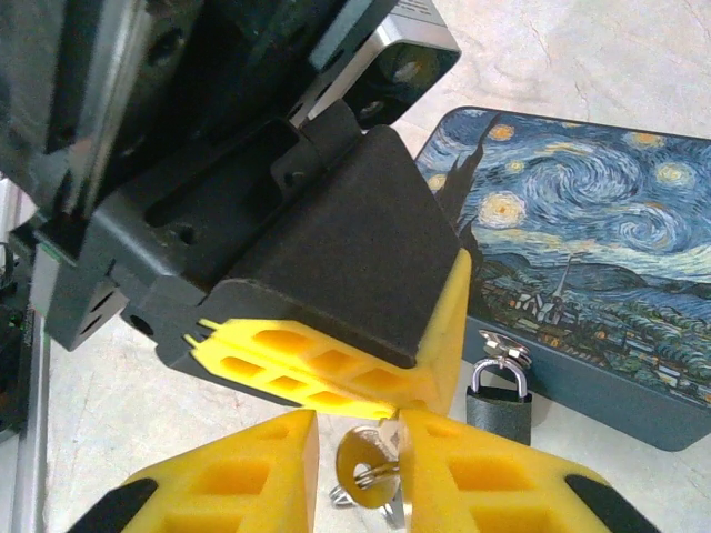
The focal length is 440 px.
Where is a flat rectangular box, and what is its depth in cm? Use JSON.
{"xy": [578, 245], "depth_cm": 19.5}
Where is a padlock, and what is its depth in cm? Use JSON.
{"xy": [499, 410], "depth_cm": 21.4}
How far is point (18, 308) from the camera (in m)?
0.405
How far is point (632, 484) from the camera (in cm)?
20.4
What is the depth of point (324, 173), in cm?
9.1
